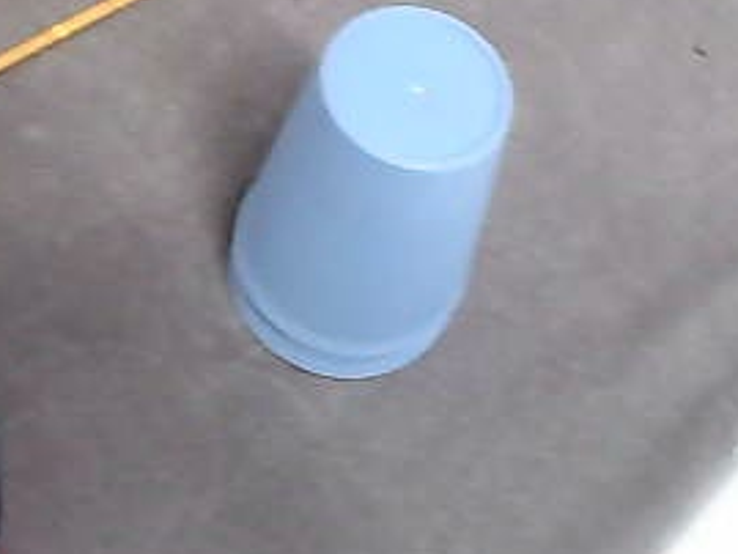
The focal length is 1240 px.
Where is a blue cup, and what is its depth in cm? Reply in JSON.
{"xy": [358, 223], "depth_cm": 37.1}
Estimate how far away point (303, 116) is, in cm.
37.0
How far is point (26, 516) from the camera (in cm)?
39.3
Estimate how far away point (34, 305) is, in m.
0.428
